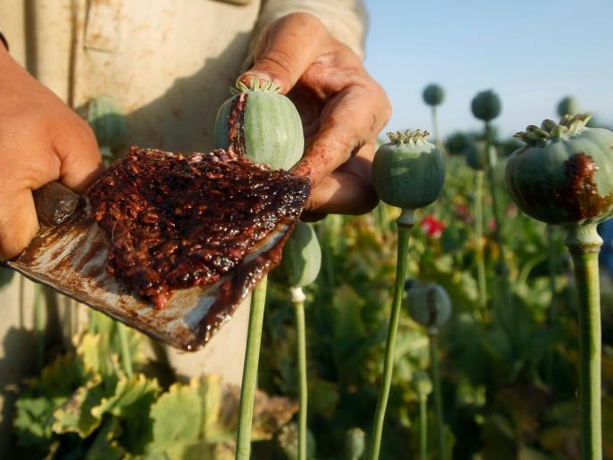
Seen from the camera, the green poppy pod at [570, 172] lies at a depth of 258 mm.
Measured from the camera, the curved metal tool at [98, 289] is 304 mm away.
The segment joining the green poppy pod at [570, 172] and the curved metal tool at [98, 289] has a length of 208 mm.
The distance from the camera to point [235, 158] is 313 mm.
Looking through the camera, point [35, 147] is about 347 mm away.
